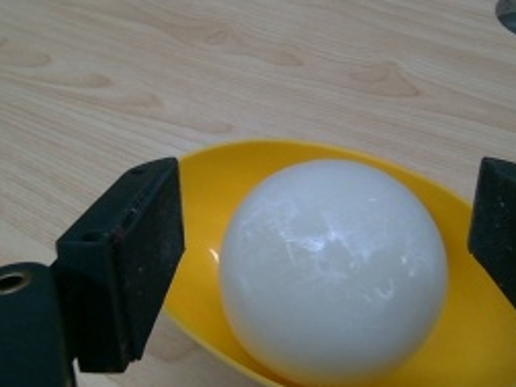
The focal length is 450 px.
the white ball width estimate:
6.3 cm.
